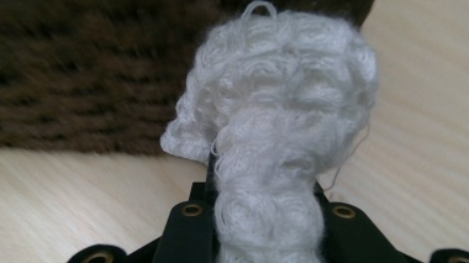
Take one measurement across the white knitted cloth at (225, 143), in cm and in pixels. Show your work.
Physical size ≈ 5.1 cm
Opposite edges: (167, 130), (329, 168)
Size in pixels = √((329 - 167)² + (168 - 130)²) = 166 px
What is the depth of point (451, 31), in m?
0.173
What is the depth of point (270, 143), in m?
0.067
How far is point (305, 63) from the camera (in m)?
0.062
